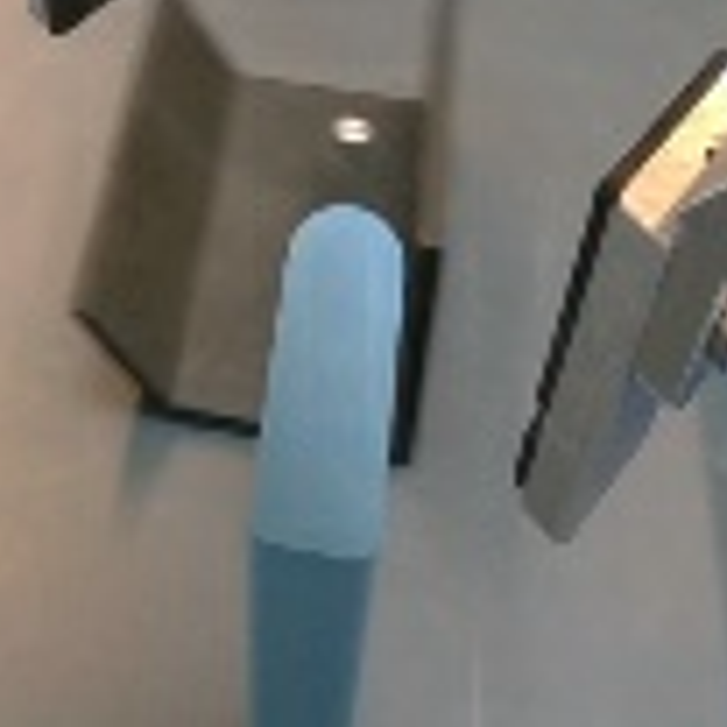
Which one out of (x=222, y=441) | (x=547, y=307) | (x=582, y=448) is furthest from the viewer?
(x=547, y=307)

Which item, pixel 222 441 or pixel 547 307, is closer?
pixel 222 441

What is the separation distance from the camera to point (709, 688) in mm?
326

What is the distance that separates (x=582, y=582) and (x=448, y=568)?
0.130 feet

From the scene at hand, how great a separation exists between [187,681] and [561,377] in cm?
20.9

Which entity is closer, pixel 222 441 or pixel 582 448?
pixel 582 448

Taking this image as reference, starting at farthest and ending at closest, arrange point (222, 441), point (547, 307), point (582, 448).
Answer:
point (547, 307), point (222, 441), point (582, 448)

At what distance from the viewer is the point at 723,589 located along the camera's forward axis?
34.2cm

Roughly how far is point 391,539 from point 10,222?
16.2 centimetres

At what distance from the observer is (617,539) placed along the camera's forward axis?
1.136 ft

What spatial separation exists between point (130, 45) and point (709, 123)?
35.4 cm

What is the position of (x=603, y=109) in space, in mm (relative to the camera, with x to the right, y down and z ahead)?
(90, -72, 436)

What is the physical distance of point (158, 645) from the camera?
31.5cm

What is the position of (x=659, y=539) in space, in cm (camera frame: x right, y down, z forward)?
(8.9, 4.1, 34.8)

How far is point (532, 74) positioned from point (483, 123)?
3.0 centimetres

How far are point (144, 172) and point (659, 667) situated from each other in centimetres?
19.6

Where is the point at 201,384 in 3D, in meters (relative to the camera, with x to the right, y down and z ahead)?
(-0.052, 0.005, 0.351)

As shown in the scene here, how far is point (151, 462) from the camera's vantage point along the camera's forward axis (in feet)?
1.129

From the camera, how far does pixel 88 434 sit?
13.65 inches

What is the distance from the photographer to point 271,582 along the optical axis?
0.547 ft

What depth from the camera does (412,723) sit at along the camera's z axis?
312 millimetres

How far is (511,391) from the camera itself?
370mm
